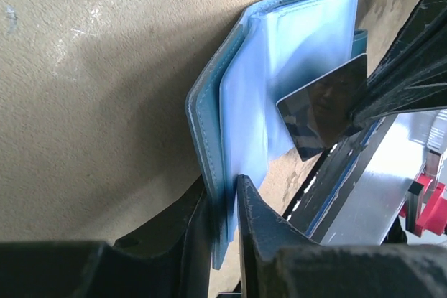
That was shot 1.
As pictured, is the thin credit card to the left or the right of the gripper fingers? right
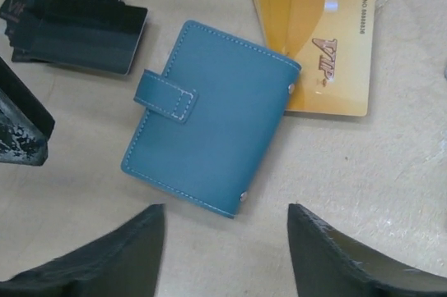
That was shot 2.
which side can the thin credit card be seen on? right
